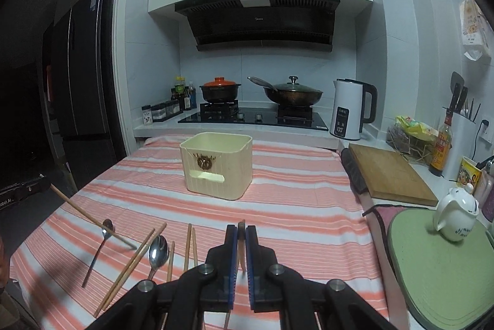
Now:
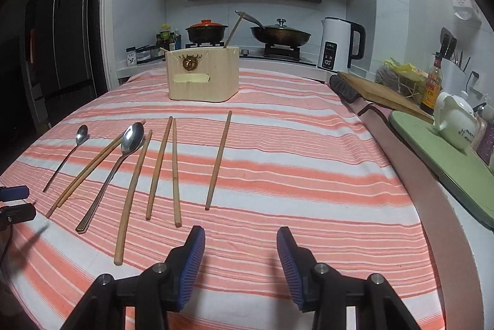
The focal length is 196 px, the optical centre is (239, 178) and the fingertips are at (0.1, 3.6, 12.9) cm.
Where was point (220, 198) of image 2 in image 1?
[234, 323]
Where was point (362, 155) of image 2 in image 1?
[356, 270]
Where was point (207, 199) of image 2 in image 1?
[224, 324]
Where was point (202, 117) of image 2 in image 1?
[218, 227]
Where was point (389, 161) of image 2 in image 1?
[380, 272]
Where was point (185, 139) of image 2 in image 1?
[205, 256]
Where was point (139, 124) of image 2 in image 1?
[161, 238]
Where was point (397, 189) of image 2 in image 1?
[379, 304]
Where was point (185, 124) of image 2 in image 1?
[204, 235]
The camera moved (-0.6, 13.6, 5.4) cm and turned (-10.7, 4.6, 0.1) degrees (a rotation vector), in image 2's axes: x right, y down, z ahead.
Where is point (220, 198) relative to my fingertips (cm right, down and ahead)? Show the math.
Match in image 1: (234, 323)
Lens distortion: too large to triangulate
Estimated depth ≈ 19.5 cm
Right of the camera = (x - centre x) · depth / focal length = (220 - 239) · 19.5 / 196 = -1.9 cm
Down from the camera = (y - centre y) · depth / focal length = (198 - 178) · 19.5 / 196 = 2.0 cm
From the fingertips = (right, down, depth) - fingertips = (-1.9, 2.0, 19.5) - (0.1, 3.6, 12.9) = (-2.0, -1.6, 6.6) cm
Between the fingers? no
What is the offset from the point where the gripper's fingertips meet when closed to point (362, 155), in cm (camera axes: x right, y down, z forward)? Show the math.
Match in image 1: (356, 270)
Lens distortion: too large to triangulate
Estimated depth ≈ 24.7 cm
Right of the camera ≈ 18.1 cm
Down from the camera ≈ -3.4 cm
From the fingertips = (right, down, depth) - fingertips = (18.1, -3.4, 24.7) - (0.1, 3.6, 12.9) = (18.0, -7.0, 11.8) cm
Between the fingers? no
